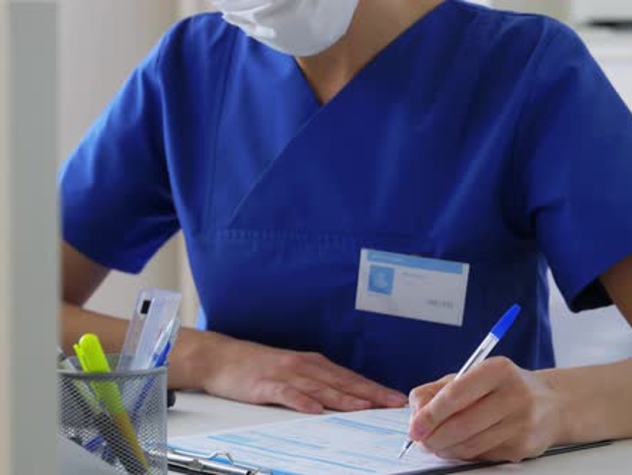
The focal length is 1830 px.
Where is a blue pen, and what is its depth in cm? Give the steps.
Position in the image: (482, 351)
Endpoints: (399, 457), (518, 305)
Apparent span = √((518 - 399)² + (457 - 305)²) = 193 px
True span ≈ 13.3 cm
Depth = focal length · true span / apparent span = 1830 · 13.3 / 193 = 126.1 cm
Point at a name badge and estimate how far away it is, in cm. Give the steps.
Position in the image: (412, 286)
Endpoints: (358, 278), (465, 296)
Apparent span = √((465 - 358)² + (296 - 278)²) = 109 px
True span ≈ 9.1 cm
Depth = focal length · true span / apparent span = 1830 · 9.1 / 109 = 152.8 cm
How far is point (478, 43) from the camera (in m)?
1.560
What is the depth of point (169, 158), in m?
1.664
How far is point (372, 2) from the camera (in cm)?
158.9
